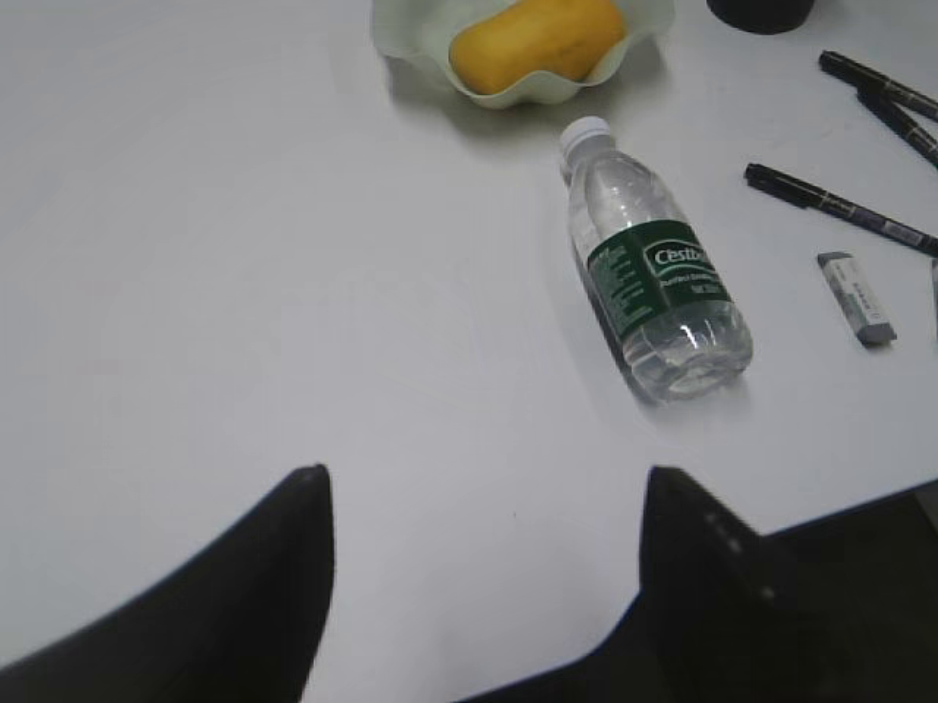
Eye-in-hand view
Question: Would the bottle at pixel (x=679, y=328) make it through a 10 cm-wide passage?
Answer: yes

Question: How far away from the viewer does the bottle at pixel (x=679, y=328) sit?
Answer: 33.9 cm

